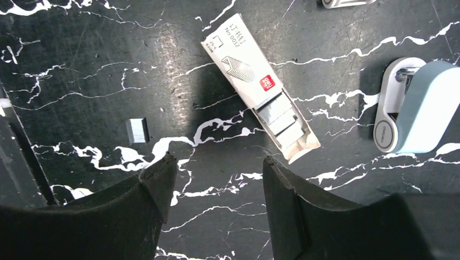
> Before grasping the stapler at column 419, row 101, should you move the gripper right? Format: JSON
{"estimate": true}
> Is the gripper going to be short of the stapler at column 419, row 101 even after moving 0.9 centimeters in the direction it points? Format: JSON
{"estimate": true}
